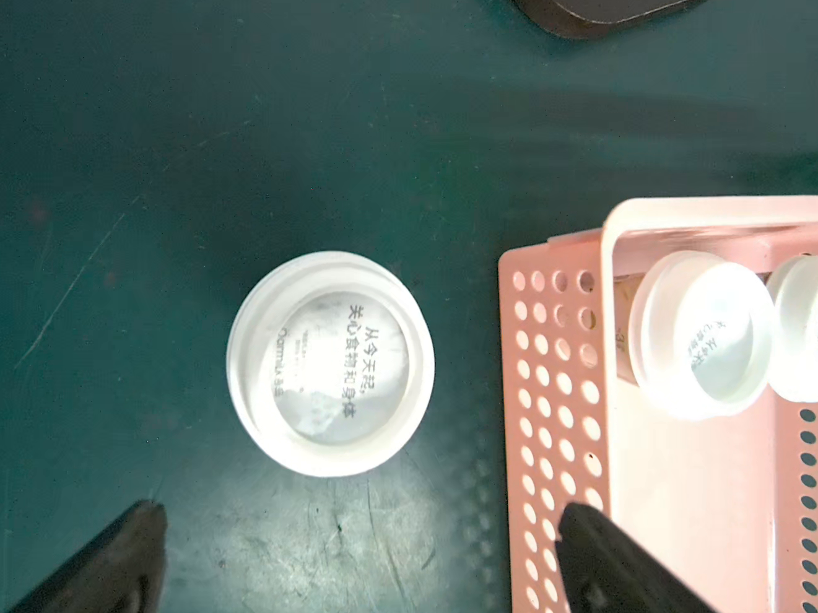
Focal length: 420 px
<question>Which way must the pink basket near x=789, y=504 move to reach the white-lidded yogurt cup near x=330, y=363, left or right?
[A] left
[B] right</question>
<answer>A</answer>
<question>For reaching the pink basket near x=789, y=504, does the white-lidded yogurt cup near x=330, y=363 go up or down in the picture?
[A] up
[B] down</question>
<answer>B</answer>
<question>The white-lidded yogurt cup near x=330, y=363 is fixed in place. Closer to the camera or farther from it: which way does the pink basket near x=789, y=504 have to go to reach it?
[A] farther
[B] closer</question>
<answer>B</answer>
